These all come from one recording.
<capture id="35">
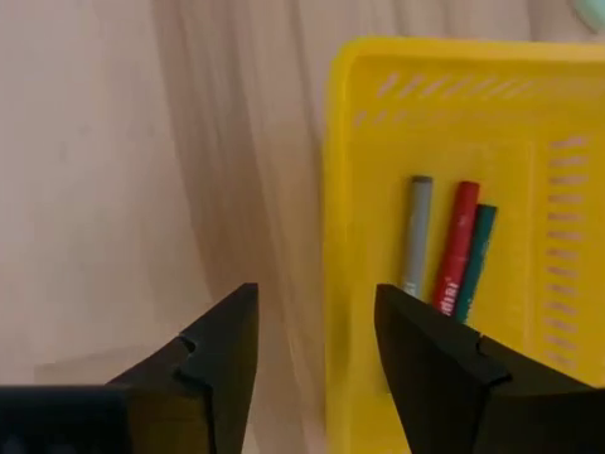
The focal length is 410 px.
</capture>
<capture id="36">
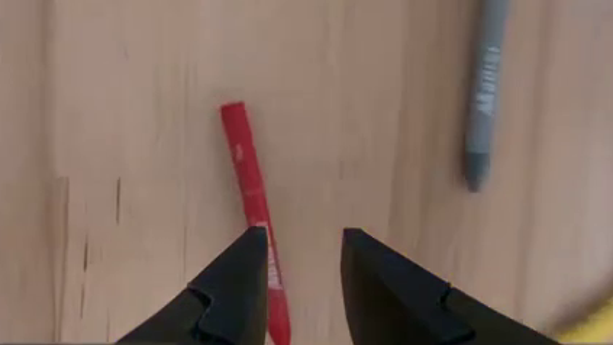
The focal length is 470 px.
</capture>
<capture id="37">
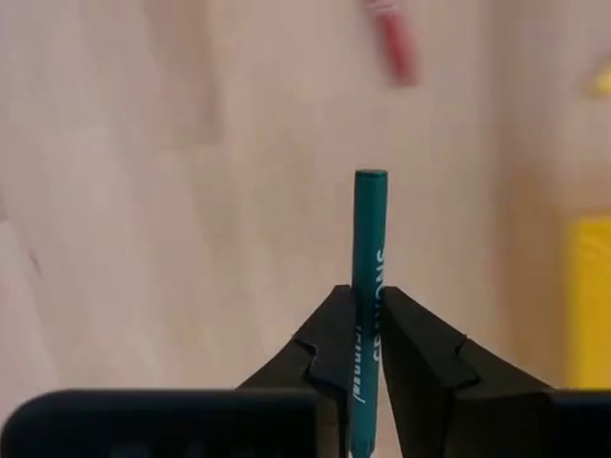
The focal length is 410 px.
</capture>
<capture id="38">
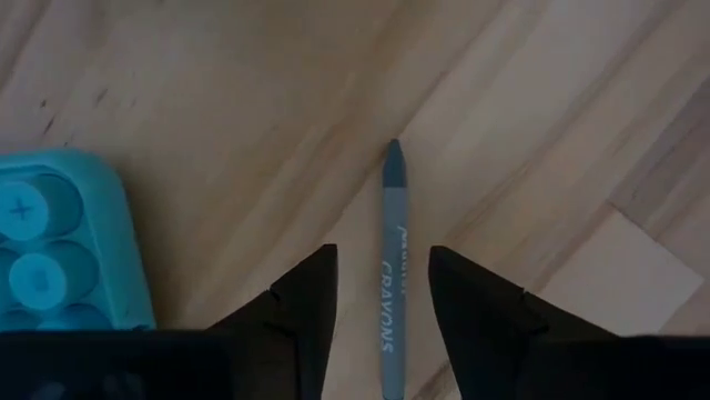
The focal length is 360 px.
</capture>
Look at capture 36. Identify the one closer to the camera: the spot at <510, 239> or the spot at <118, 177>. The spot at <118, 177>
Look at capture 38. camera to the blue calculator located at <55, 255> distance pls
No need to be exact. 9 cm
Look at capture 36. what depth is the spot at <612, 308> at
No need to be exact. 18 cm
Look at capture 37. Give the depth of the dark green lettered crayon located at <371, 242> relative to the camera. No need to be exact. 9 cm
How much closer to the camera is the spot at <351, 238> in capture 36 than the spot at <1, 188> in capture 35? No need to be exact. 3 cm
